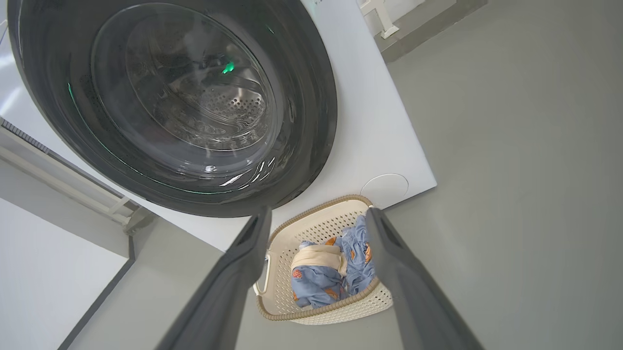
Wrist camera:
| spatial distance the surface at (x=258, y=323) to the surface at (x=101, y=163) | 50.0 centimeters |
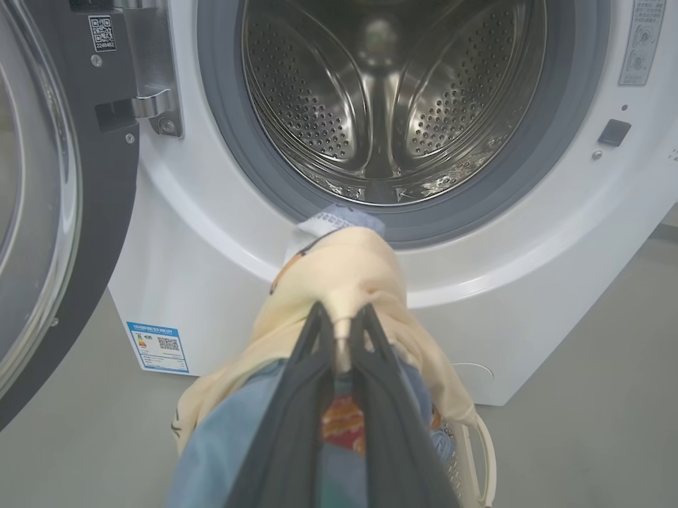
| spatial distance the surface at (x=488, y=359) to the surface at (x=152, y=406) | 47.7 centimeters |
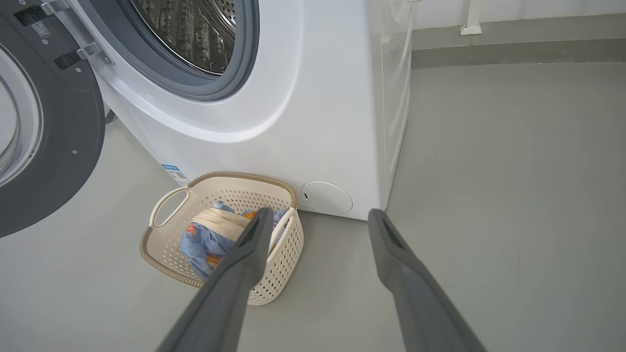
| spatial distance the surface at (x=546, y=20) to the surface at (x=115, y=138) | 187.4 centimeters |
